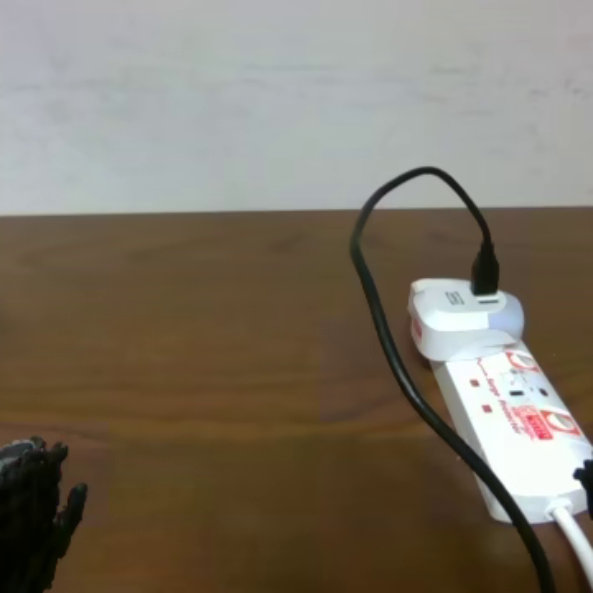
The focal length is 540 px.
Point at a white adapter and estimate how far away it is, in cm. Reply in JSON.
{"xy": [514, 422], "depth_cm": 29.7}
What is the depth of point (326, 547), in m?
0.258
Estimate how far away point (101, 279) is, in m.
0.482
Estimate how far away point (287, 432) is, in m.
0.323
